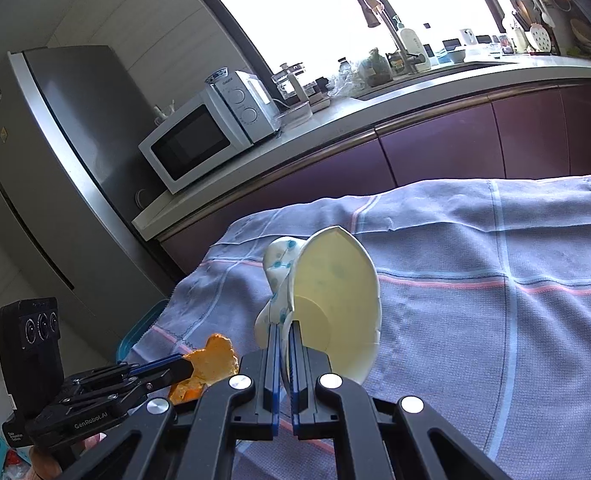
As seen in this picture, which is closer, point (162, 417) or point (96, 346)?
point (162, 417)

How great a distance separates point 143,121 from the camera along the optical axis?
952mm

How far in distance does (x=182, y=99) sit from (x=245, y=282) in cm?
106.3

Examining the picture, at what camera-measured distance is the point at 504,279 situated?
0.15 metres

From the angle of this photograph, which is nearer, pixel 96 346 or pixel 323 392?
pixel 323 392

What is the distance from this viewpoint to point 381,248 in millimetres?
261

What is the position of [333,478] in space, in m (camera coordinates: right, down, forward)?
(0.026, 0.143, 0.109)

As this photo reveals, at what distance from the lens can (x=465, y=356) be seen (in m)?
0.14

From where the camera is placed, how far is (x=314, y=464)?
122mm

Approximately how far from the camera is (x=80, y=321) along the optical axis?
0.97 m

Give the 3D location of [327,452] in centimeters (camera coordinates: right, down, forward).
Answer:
(2.3, 13.5, 12.7)

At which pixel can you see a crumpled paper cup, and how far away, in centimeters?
[335, 296], 15.6 centimeters

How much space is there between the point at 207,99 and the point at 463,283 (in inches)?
31.26

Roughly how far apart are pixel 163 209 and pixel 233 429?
910 millimetres

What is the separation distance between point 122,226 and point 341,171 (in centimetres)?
67.8

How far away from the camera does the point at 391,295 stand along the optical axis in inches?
8.22

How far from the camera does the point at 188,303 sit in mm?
366

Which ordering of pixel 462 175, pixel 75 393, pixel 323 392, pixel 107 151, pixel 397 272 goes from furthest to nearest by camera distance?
pixel 107 151 → pixel 462 175 → pixel 397 272 → pixel 75 393 → pixel 323 392
